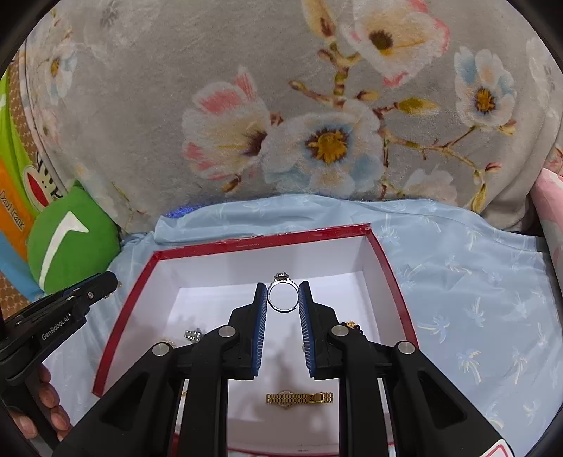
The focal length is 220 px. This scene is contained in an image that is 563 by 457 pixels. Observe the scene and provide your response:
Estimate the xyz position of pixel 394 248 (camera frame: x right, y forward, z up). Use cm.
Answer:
(17.4, 30.7, -1.9)

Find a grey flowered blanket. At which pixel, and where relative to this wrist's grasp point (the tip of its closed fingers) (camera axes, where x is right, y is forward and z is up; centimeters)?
(282,123), offset (-0.2, 17.5, 21.0)

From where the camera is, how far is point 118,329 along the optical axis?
20.0cm

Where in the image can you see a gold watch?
(299, 398)

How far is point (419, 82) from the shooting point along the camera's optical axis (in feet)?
0.697

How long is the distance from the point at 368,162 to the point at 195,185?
33.5 cm

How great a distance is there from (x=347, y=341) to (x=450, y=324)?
10.28 inches

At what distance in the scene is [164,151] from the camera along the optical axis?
0.346 m

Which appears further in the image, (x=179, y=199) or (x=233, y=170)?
(x=179, y=199)

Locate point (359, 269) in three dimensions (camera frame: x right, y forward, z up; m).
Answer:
(0.115, 0.311, -0.049)

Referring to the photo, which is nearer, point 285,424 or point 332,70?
point 285,424

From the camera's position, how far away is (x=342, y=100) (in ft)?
0.855

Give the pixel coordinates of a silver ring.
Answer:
(283, 296)

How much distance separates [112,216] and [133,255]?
0.176 meters

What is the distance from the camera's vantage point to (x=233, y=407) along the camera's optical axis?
0.620ft

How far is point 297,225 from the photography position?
380 mm

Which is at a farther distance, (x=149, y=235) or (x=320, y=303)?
(x=149, y=235)

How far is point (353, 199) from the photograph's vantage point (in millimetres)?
405

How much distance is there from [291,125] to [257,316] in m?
0.300

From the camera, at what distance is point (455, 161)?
28.8 centimetres
